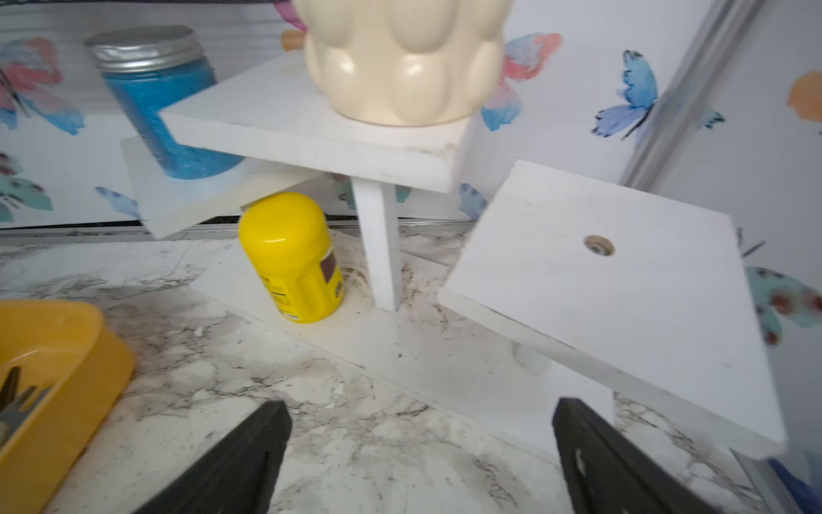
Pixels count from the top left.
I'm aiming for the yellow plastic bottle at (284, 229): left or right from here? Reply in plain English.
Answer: In the photo, the yellow plastic bottle at (284, 229) is found to the left of the gripper.
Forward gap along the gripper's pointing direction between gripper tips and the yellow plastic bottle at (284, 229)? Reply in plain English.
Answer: The approach-axis offset between the TCP and the yellow plastic bottle at (284, 229) is 15.8 centimeters.
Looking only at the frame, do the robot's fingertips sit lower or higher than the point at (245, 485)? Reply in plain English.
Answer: The robot's fingertips are higher in the frame.
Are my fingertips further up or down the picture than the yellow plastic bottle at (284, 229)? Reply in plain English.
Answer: In the picture, the fingertips appear further down.
